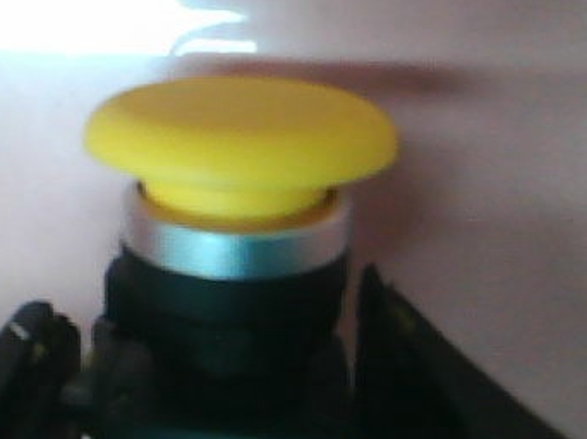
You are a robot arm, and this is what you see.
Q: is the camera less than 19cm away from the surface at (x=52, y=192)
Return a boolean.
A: true
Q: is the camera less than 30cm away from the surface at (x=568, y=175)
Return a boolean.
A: true
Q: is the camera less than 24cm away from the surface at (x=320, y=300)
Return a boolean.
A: true
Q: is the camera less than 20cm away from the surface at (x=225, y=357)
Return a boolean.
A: true
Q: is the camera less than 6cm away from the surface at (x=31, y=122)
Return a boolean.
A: false
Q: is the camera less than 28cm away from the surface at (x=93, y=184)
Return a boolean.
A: true
